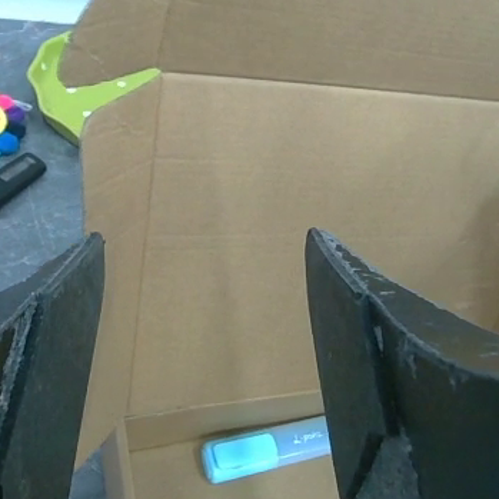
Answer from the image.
Hey, if someone wanted to slide the box at (379, 106) so it lines up with the gripper, would they push it right or left in the photo?
=> left
Does a 0.2 m forward stroke of the gripper leave the fingertips short of the box at (379, 106)?
=> no
